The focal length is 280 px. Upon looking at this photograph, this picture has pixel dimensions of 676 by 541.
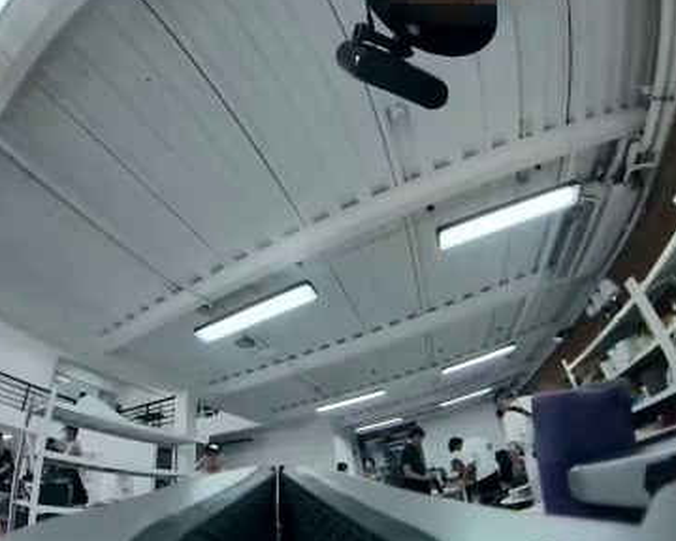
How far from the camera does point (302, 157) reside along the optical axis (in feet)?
5.975

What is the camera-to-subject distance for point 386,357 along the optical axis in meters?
4.356

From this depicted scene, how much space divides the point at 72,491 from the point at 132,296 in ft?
6.105

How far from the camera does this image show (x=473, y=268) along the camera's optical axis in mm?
3149

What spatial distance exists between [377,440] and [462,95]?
619.8cm

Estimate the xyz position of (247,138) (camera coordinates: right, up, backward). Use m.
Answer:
(-0.510, 0.815, -1.629)

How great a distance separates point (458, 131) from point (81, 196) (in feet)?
8.528

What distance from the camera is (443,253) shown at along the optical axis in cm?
285.6

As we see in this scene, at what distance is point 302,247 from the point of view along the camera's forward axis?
84.26 inches

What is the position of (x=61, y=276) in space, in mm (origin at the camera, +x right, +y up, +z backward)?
(-2412, 65, -1802)

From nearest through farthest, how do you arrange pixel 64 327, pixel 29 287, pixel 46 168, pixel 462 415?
pixel 46 168
pixel 29 287
pixel 64 327
pixel 462 415

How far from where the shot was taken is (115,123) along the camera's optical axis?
127.7 cm

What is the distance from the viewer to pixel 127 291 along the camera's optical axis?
2174mm

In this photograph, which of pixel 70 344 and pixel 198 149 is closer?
pixel 198 149

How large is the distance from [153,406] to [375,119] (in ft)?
26.661

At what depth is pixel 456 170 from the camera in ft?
6.831

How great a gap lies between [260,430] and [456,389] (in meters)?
4.432

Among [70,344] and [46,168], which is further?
[70,344]

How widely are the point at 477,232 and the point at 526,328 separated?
3.649 metres

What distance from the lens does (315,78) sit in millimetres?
1496

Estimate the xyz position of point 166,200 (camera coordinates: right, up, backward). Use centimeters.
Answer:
(-113.8, 52.2, -172.8)

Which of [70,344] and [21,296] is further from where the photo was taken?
[70,344]

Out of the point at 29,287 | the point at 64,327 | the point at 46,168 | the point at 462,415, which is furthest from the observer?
the point at 462,415
